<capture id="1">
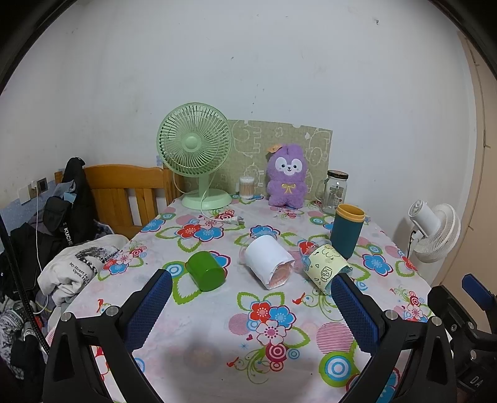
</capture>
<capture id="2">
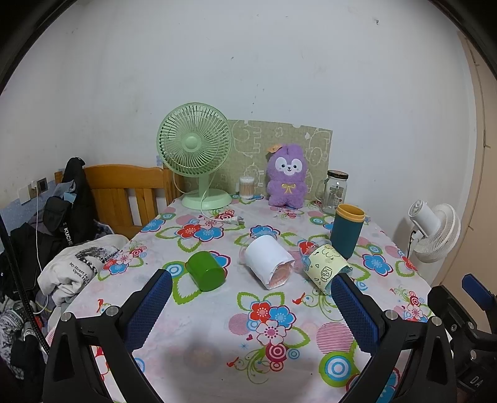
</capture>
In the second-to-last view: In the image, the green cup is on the right.
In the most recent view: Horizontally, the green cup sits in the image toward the right.
